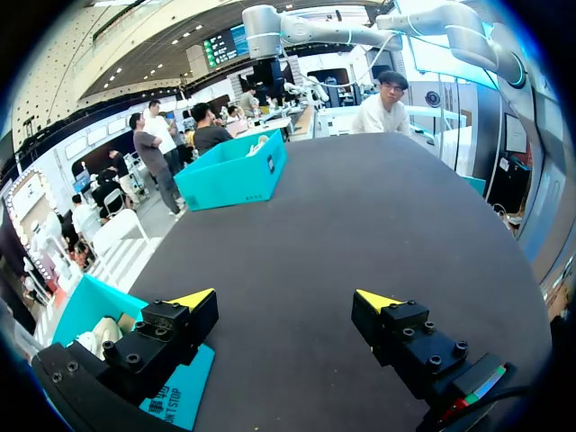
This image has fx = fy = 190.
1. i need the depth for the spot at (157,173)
201.1 cm
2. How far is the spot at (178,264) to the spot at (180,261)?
0.9 cm
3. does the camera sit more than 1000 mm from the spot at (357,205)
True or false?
False
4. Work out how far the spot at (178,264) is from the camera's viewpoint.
40.4 cm
